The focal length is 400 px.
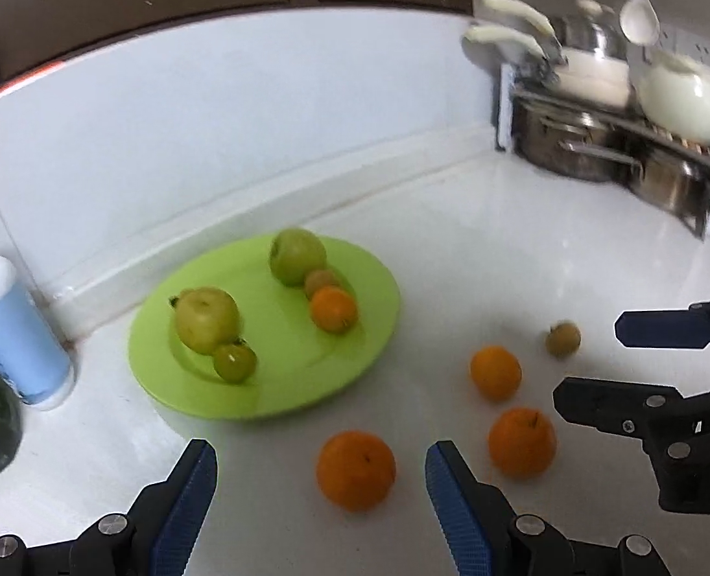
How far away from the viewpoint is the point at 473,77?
578mm

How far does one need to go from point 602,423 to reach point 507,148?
65.4 centimetres

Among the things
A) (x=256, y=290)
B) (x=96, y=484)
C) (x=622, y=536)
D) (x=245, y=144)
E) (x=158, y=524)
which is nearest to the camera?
(x=158, y=524)

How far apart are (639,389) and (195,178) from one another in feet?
1.273

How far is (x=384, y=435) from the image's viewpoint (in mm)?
230

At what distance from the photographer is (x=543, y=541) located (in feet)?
0.208

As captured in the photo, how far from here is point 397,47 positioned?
1.491ft

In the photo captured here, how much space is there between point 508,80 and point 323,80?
1.174 ft

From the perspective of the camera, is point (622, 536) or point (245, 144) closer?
point (622, 536)

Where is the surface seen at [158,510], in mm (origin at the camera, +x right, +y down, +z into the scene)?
(-44, 49, 71)

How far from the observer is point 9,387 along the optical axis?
244mm

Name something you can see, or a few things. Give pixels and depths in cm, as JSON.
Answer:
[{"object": "orange", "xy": [356, 470], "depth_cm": 17.7}]

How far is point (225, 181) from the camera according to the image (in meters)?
0.387

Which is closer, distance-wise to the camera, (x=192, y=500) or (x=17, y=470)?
(x=192, y=500)

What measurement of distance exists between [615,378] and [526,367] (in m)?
0.077

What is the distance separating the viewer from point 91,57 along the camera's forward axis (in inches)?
9.50

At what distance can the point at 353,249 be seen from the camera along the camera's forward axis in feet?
1.203

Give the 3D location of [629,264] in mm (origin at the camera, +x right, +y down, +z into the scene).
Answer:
(314, -38, 378)
